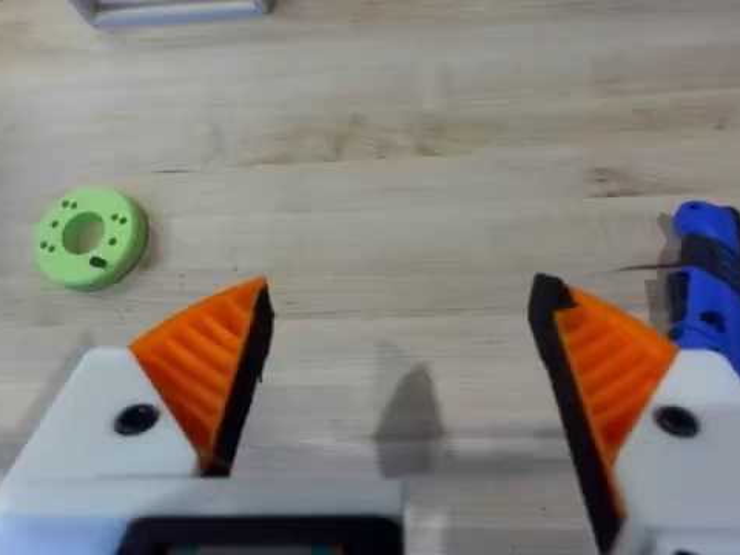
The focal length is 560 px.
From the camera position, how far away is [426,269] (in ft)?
1.431

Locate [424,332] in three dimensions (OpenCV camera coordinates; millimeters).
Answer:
(41, 41, 421)

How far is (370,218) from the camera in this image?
45.6 cm

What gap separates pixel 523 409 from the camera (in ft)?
1.292

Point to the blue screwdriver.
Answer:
(708, 285)

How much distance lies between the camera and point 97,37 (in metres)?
0.562

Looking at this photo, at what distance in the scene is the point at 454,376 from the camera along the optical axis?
0.408m

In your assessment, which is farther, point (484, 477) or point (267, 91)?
point (267, 91)

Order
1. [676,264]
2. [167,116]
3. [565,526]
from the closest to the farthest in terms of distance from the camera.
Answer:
[565,526] → [676,264] → [167,116]

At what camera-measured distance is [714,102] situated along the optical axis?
440mm

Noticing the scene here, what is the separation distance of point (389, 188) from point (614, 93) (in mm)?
202

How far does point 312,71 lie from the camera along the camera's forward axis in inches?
20.03

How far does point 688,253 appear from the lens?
381 mm

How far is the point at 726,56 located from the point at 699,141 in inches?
3.34

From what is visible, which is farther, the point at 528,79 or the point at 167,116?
the point at 167,116

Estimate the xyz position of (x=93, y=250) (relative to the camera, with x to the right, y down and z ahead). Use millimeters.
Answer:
(-223, -22, 464)

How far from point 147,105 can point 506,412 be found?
0.415 meters

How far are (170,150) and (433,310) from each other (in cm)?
27.7
